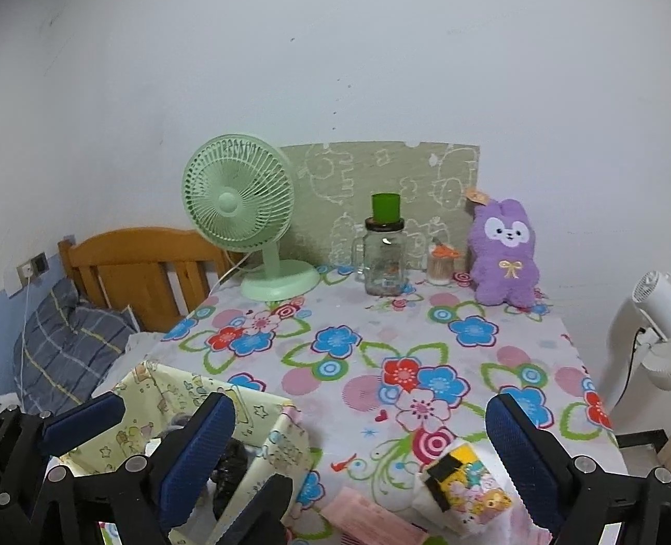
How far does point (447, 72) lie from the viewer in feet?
1.718

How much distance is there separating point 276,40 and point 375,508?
82.7 centimetres

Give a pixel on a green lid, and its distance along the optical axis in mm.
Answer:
[386,208], 546 mm

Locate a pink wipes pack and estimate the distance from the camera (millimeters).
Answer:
(373, 525), 206 millimeters

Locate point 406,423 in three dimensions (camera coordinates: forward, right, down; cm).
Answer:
(32.1, 7.8, 16.7)

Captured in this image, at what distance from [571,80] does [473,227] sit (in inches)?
16.40

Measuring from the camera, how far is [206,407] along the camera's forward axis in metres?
0.097

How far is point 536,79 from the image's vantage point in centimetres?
47.0

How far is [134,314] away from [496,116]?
1226 mm

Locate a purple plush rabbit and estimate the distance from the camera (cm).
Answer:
[505,258], 52.0 cm

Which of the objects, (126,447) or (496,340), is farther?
(496,340)

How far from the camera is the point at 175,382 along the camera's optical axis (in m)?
0.288

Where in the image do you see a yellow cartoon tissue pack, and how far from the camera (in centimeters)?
[465, 486], 19.9 centimeters

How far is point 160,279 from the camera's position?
0.891 metres

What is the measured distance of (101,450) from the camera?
0.219 m

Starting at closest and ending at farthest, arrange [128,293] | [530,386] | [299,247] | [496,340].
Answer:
[530,386] → [496,340] → [299,247] → [128,293]

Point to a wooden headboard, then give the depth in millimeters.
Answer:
(138,262), 885 millimeters

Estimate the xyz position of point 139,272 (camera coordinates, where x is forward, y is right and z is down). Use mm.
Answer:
(902, -640, -17)

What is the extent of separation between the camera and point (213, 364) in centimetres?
44.8

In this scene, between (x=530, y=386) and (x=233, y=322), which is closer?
(x=530, y=386)

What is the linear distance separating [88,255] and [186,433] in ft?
4.146

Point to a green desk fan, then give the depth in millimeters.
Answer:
[238, 200], 498 millimeters

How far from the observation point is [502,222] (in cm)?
55.0
